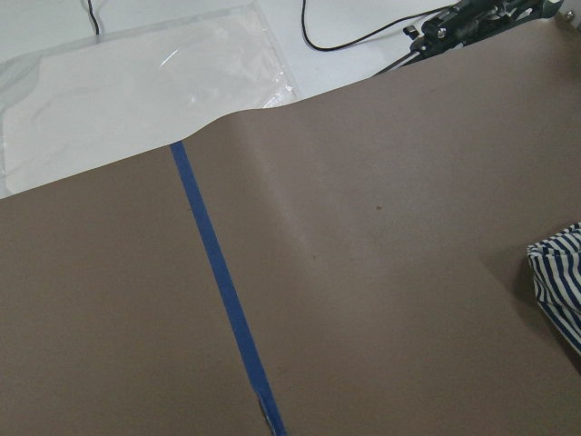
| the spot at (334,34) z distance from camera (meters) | 0.547 |
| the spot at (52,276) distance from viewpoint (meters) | 0.289 |
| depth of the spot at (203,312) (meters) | 0.275 |
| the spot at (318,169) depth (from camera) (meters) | 0.324 |
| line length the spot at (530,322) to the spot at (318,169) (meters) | 0.177 |
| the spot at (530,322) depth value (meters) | 0.268 |
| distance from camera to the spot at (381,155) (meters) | 0.329 |
